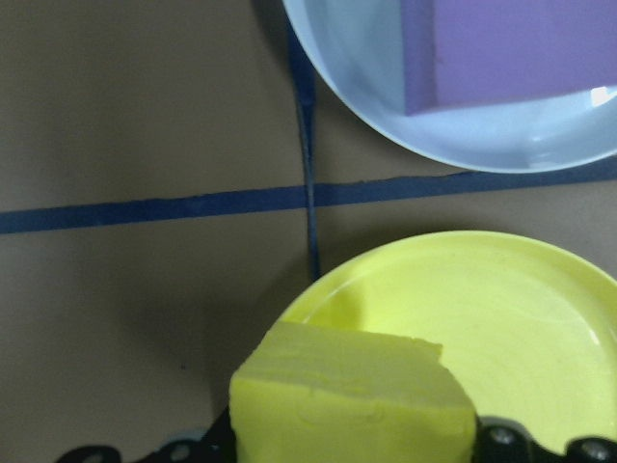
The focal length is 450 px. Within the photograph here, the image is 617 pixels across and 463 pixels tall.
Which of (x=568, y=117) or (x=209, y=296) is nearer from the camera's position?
(x=568, y=117)

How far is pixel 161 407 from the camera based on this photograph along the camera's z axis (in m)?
0.226

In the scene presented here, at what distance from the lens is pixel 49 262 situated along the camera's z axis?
217mm

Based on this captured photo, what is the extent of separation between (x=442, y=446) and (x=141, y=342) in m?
0.161

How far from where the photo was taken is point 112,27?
198 mm

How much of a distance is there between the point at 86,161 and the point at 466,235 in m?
0.175

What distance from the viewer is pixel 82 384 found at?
0.226 metres

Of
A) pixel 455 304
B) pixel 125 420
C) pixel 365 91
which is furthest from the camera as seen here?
pixel 125 420

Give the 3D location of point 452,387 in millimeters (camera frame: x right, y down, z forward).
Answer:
(38, 43, 122)

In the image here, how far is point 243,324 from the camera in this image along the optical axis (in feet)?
0.712

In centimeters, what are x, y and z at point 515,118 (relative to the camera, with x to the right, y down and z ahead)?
(8.6, -4.8, 18.9)

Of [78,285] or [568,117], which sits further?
[78,285]

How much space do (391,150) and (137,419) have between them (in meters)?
0.184

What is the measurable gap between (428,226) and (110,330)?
0.163m

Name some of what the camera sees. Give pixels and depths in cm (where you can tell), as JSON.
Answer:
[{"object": "yellow plate", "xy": [501, 328], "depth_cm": 20.7}, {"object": "pale blue plate", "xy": [386, 87], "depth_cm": 18.9}, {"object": "yellow block", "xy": [352, 400], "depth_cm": 11.2}, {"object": "purple block", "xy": [521, 48]}]

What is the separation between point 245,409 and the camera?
11.6cm

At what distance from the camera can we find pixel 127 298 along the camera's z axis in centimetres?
21.8

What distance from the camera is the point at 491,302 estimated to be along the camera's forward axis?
8.07 inches
